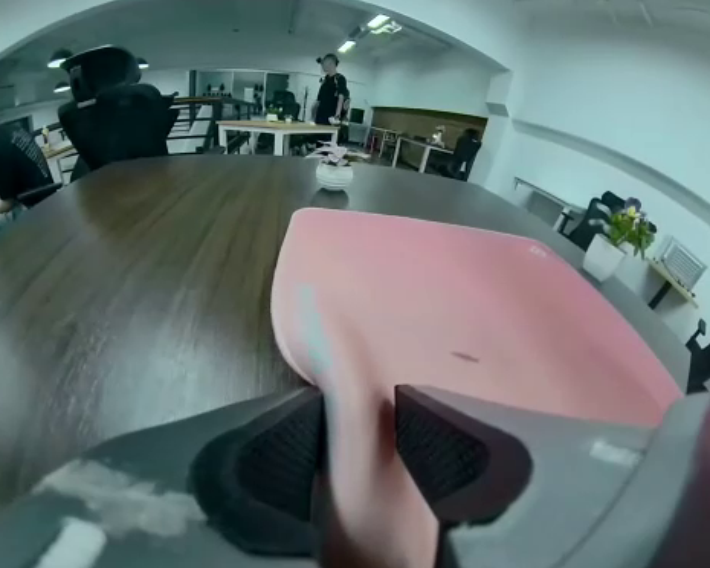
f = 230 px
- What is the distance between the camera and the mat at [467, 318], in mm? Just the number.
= 150
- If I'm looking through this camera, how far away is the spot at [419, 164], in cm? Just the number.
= 457.1
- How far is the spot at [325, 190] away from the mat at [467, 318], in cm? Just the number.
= 31.1
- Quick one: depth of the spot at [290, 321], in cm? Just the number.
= 13.0
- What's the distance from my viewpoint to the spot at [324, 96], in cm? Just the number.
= 240.2
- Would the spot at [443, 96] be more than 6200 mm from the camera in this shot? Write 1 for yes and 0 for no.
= 0
